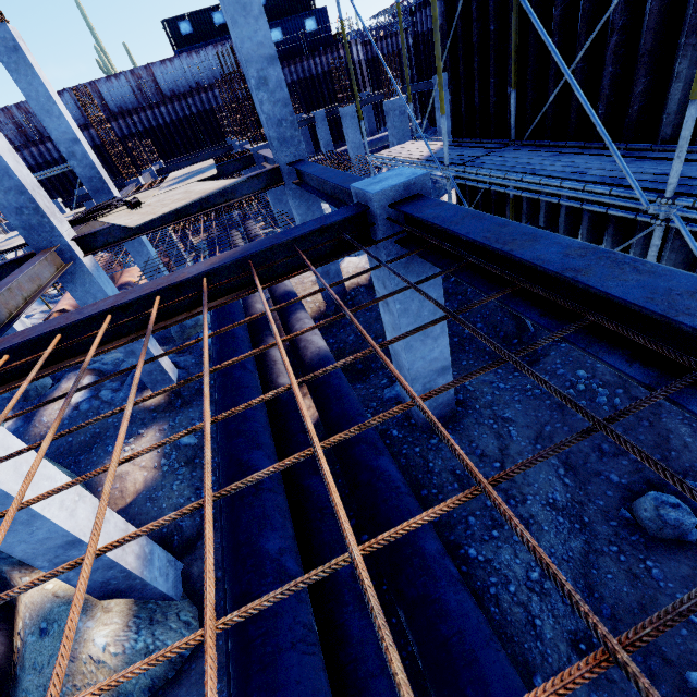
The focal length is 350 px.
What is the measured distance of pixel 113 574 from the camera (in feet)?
15.0

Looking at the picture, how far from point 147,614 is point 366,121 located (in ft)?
96.3

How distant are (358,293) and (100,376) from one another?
26.7 ft

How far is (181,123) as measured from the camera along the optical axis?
25797 millimetres

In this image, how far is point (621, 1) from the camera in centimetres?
455

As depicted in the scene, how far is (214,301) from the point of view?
3.49 meters

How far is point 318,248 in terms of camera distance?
11.8 ft

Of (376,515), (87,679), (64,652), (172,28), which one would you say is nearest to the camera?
(64,652)

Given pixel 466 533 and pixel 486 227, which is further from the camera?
pixel 466 533

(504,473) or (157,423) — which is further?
(157,423)

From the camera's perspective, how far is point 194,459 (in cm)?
793

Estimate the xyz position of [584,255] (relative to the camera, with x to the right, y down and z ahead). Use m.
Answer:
(1.21, -0.48, 1.79)

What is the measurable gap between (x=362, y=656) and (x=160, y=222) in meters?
7.94

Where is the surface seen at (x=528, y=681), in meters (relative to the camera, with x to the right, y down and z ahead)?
(1.57, 2.90, 3.03)

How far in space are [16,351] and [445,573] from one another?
4389mm

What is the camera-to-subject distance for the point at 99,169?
10297 millimetres

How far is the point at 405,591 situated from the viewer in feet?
10.5

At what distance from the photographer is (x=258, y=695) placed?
2.33 m

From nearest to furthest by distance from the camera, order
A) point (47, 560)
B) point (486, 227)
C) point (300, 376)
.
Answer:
point (486, 227)
point (47, 560)
point (300, 376)

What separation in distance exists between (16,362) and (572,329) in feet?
14.3

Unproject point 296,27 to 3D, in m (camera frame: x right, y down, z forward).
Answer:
(-4.01, -24.88, 27.03)

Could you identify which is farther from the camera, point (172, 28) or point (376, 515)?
point (172, 28)

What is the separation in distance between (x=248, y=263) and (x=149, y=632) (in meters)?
5.19
